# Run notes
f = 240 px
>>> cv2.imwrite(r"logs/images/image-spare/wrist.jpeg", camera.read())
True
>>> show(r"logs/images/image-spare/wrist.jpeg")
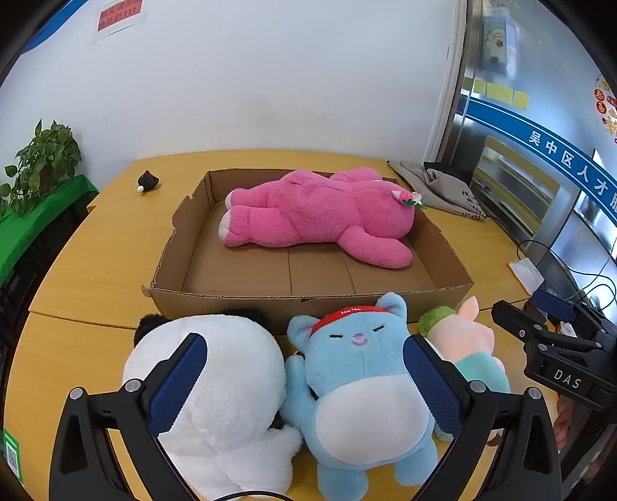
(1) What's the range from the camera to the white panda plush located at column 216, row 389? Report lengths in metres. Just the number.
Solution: 0.143
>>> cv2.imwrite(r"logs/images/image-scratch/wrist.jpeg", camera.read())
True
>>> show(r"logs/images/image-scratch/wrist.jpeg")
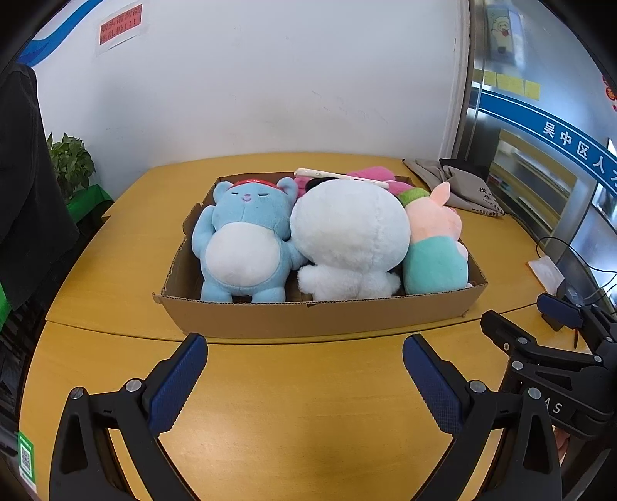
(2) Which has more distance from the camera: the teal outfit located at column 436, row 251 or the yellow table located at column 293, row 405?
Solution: teal outfit
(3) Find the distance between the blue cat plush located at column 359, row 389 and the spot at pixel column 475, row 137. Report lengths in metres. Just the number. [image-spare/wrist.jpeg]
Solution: 1.114
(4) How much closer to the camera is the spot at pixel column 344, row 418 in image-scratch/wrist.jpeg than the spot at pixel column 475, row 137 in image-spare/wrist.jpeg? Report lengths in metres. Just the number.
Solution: 0.501
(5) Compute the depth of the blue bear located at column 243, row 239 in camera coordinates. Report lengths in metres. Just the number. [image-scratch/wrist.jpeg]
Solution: 0.282
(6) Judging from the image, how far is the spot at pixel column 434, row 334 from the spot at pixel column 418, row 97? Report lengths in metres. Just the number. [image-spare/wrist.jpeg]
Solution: 0.976
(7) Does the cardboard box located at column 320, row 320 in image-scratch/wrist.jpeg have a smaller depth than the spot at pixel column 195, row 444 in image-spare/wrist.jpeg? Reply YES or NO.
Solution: NO.
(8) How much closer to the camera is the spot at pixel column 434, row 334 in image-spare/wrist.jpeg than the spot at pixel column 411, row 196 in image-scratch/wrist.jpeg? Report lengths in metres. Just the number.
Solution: 0.072
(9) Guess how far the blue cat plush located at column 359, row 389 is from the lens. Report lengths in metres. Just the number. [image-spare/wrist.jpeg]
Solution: 0.170
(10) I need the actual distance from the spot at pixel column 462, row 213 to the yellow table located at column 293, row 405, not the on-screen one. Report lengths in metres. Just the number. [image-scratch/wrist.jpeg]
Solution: 0.665
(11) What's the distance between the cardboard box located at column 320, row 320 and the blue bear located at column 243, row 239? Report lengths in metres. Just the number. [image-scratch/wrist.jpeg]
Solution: 0.134
